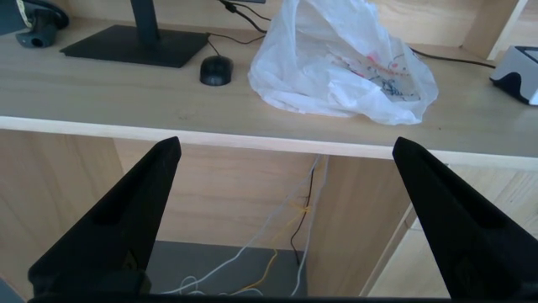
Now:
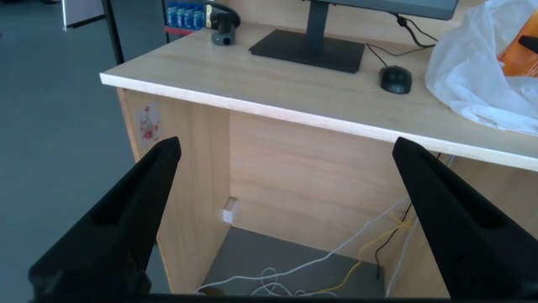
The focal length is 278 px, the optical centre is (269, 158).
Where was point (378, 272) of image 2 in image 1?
[297, 257]
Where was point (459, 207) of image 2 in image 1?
on the gripper
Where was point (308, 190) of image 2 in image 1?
[212, 190]
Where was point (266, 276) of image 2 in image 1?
[184, 286]
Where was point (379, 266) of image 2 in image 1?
[296, 251]
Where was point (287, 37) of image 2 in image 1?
[122, 33]
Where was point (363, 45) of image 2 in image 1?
[206, 36]
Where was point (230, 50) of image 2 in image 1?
[40, 53]
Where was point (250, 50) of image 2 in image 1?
[63, 51]
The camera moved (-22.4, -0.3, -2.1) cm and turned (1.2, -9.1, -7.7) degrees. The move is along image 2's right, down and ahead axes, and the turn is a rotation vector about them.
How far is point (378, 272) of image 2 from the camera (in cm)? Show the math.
Same point in image 1: (297, 257)
Lens distortion: small
With the camera's turn undone = (297, 257) rotated by (-1.2, 9.1, 7.7) degrees = (328, 272)
Shift in x = 328 − 378 = -50 px
Pixels from centre = 328 − 269 = 59 px
Depth = (focal length × move right − pixels from centre × move ahead) ÷ shift = (278 × (-22.4) − 59 × (-2.1)) ÷ (-50) = (-6227.2 − (-123.9)) ÷ (-50) = -6103.3 ÷ (-50) = 122.1 cm
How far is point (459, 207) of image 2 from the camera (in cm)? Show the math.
Same point in image 1: it moves with the camera, so can't triangulate
Estimated depth ≈ 8.8 cm
